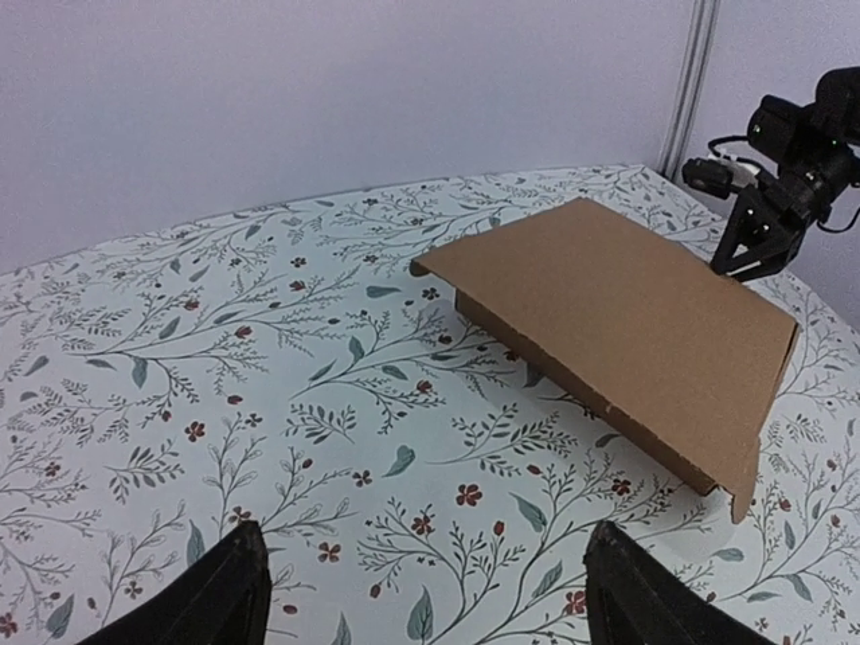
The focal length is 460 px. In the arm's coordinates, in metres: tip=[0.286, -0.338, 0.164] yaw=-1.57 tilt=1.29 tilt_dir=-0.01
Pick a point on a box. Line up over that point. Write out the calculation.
Box: at (676, 355)
Spot straight below the gripper: below the image
Gap right in the image ≈ 0.171 m
Gap up in the image ≈ 0.156 m
Image right, in the arm's axes = (cos(yaw), sin(yaw)) = (cos(-1.57), sin(-1.57)) = (0.001, -1.000)
Image up, in the arm's axes = (-sin(yaw), cos(yaw)) = (1.000, 0.001)
Move = gap right * image right + gap up * image up = 0.171 * (0.001, -1.000) + 0.156 * (1.000, 0.001) = (0.156, -0.171) m
Target = tip + move = (0.286, -0.338) + (0.156, -0.171) = (0.442, -0.509) m
Distance to move = sqrt(0.156^2 + (-0.171)^2) = 0.231 m
Lined up before the move (within 0.02 m)? 0.231 >= 0.02, so no
